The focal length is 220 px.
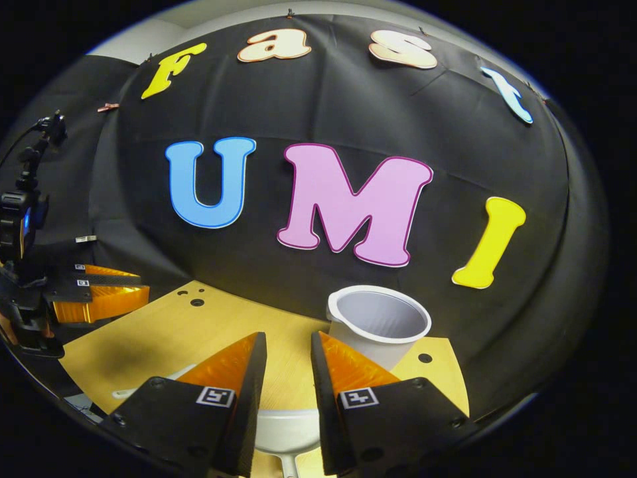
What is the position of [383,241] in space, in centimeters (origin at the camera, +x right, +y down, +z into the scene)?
(16.0, 0.6, 50.1)

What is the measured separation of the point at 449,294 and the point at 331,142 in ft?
1.834

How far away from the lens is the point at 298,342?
53.7cm

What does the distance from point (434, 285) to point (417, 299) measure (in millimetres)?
73

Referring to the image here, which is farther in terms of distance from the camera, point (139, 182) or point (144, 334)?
point (139, 182)

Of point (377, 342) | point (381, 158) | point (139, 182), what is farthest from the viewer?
point (139, 182)

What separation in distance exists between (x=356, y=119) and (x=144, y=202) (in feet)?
2.560

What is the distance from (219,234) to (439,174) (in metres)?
0.623

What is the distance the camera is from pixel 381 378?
87mm

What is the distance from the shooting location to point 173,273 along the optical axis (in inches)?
29.06

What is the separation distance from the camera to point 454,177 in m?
0.407

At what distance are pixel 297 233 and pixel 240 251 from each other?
0.202 meters

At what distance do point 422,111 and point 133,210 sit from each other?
1.060m

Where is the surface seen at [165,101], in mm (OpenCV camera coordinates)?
(-488, -541, 425)

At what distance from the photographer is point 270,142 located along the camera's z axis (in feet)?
1.480

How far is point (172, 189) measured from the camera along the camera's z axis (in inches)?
20.78

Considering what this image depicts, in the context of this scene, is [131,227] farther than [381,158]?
Yes

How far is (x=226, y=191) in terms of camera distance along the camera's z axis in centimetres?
50.9

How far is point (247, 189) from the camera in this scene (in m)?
0.510

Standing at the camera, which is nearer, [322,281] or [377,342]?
[377,342]

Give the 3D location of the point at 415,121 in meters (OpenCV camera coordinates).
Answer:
(0.231, -0.300, 0.376)

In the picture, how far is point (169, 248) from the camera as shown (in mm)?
674

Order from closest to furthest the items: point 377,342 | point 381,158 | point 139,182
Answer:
point 377,342 < point 381,158 < point 139,182
